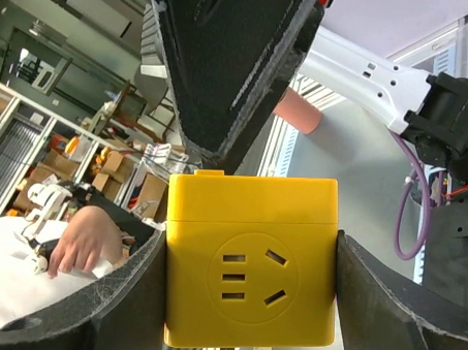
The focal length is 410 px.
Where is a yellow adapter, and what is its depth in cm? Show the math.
Pixel: (253, 240)
Edge pixels: (250, 346), (253, 177)
Span in the image = √((253 − 250)² + (346 − 177)²) = 169 px
Real span ≈ 5.6 cm
Depth = focal length × real span ÷ span in the image = 410 × 5.6 ÷ 169 = 13.6 cm
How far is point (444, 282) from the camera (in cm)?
47.7
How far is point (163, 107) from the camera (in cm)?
437.7
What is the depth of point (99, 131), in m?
4.02
